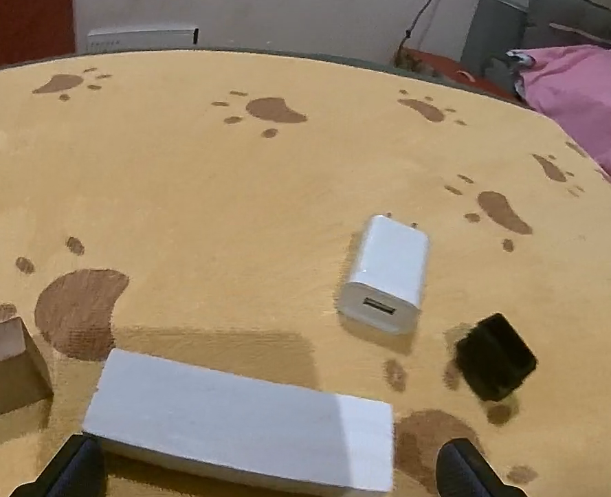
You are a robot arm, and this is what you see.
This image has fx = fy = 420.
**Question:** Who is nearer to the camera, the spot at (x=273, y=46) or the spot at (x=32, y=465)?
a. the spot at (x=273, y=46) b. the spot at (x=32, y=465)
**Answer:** b

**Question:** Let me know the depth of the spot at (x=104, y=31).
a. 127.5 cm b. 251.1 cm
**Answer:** a

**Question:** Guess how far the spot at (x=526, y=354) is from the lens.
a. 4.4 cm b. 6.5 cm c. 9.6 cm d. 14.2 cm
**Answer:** d

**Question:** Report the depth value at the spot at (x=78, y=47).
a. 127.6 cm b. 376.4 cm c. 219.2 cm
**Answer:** a

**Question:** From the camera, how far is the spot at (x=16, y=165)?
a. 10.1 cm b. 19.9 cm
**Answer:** b

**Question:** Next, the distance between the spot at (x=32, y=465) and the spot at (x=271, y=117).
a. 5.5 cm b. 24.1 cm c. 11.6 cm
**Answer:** b

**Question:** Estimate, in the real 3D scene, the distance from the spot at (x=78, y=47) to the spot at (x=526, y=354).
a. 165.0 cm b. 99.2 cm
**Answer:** a

